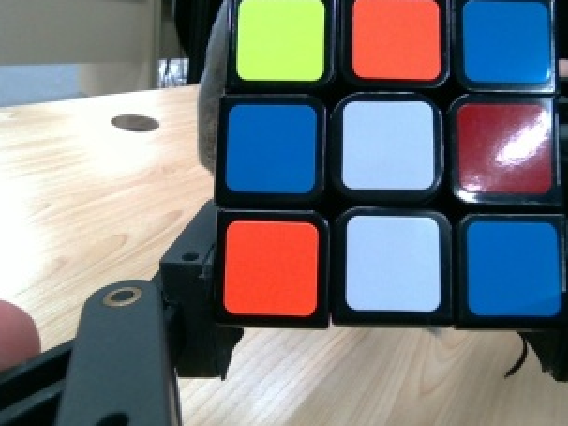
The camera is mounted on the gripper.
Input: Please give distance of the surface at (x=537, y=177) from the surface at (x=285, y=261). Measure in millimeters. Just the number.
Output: 49
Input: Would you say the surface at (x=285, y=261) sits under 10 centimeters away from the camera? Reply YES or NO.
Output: YES
